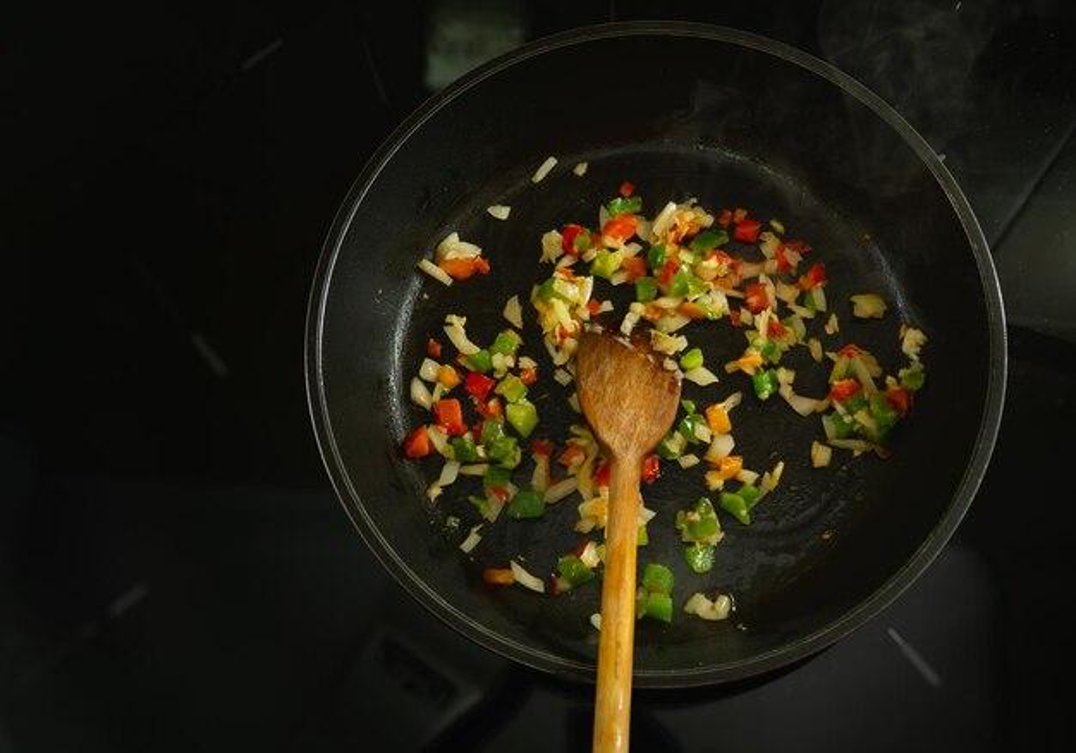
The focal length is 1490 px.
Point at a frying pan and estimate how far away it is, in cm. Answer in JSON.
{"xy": [719, 162], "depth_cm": 62.9}
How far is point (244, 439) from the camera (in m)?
0.59
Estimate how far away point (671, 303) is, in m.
0.59
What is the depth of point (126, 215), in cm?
63.0
